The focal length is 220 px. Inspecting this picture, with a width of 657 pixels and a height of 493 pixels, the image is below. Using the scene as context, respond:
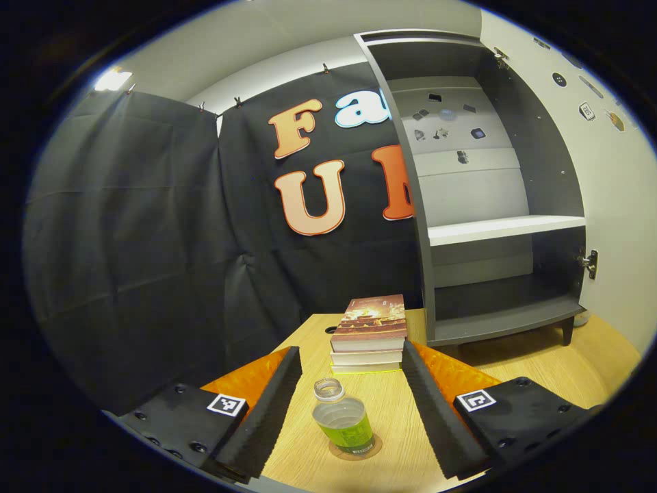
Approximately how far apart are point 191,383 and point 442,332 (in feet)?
3.02

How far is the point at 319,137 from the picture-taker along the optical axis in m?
0.83

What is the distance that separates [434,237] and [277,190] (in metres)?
0.79

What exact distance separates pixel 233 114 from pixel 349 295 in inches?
50.01

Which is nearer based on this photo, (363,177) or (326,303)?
(363,177)

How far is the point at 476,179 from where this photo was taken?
1.666 ft

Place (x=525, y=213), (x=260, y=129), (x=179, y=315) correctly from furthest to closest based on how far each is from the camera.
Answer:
(x=260, y=129)
(x=179, y=315)
(x=525, y=213)

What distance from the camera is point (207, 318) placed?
0.77 metres

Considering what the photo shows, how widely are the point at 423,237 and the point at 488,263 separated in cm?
36.7

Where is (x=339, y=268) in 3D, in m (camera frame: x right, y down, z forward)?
(0.043, 0.101, 0.895)

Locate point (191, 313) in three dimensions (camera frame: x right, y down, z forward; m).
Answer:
(-0.554, 0.299, 0.710)

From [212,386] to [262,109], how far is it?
1.27m

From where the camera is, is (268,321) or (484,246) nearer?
(484,246)

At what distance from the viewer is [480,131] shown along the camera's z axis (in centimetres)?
47.1

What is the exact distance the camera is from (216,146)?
0.96 m

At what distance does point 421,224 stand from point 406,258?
0.48m

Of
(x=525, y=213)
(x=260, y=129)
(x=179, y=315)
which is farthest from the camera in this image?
(x=260, y=129)

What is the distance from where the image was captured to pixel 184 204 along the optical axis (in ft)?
2.54

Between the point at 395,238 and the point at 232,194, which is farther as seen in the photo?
the point at 232,194

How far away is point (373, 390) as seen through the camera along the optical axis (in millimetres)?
392

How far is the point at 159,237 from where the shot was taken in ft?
2.14

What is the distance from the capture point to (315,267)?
0.94m

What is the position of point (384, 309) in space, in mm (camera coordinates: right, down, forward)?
(163, 209, 600)
